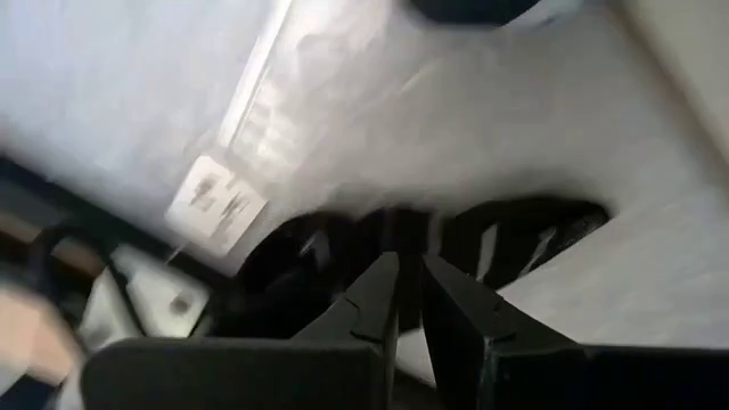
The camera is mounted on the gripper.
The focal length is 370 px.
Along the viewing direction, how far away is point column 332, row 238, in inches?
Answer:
It's 6.1 inches away.
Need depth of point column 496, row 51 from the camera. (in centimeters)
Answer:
11.4 centimeters from the camera.
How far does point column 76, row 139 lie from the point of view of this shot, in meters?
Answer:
The depth is 0.147 meters.
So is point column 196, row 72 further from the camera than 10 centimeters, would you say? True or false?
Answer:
True
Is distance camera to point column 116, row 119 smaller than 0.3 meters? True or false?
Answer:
True
